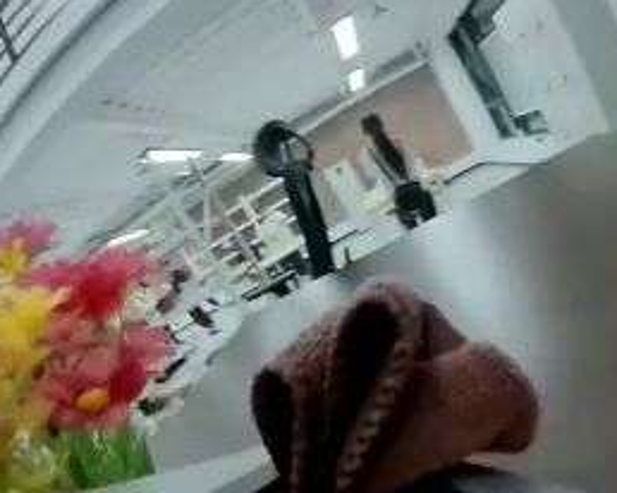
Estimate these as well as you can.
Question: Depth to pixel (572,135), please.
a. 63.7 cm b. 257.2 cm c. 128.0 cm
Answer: b. 257.2 cm

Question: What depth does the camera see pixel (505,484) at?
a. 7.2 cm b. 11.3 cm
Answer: a. 7.2 cm

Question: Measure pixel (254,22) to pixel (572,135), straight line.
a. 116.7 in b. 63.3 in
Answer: a. 116.7 in

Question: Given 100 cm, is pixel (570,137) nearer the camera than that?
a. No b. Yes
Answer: a. No

